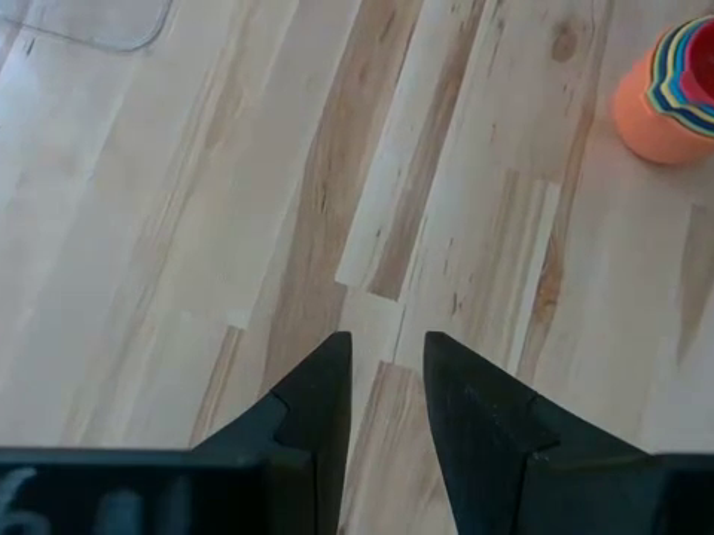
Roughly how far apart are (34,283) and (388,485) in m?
0.261

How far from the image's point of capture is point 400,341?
0.314 metres

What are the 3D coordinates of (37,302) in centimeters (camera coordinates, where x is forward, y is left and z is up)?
(30.5, 20.6, -2.3)

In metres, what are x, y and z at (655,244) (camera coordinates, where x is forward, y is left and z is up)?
(0.336, -0.207, 0.016)

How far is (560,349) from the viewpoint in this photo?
1.048ft

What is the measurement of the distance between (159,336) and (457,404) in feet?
0.871

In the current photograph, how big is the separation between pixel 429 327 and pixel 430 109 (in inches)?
6.09

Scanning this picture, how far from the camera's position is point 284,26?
0.348 m

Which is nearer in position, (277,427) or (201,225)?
(277,427)

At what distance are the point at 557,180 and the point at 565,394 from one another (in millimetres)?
146

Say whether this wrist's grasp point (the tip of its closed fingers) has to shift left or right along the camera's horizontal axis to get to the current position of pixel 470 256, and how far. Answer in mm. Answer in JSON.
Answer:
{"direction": "right", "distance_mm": 68}

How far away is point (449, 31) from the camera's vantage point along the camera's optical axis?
355mm

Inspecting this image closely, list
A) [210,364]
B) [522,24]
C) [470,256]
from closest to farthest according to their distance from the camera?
[210,364], [470,256], [522,24]

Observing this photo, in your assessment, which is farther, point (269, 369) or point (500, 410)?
point (269, 369)

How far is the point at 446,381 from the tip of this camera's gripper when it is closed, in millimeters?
23

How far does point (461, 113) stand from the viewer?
1.130 feet

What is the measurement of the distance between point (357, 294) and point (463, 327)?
0.239 feet

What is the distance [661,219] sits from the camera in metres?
0.339

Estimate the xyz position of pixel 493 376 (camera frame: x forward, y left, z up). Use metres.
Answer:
(0.083, -0.024, -0.019)

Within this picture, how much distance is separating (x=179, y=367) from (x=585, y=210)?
29.3 cm

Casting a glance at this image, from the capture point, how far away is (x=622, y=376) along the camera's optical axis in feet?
1.046

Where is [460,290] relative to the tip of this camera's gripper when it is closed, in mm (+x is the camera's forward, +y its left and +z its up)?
(213, -60, 5)

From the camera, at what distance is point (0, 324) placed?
0.301 meters

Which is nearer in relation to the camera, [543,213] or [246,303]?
[246,303]

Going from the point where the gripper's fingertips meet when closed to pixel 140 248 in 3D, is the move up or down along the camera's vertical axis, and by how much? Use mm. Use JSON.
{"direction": "up", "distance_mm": 32}

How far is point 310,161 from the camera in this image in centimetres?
33.2

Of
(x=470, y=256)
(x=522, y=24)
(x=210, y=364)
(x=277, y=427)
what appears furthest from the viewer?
(x=522, y=24)
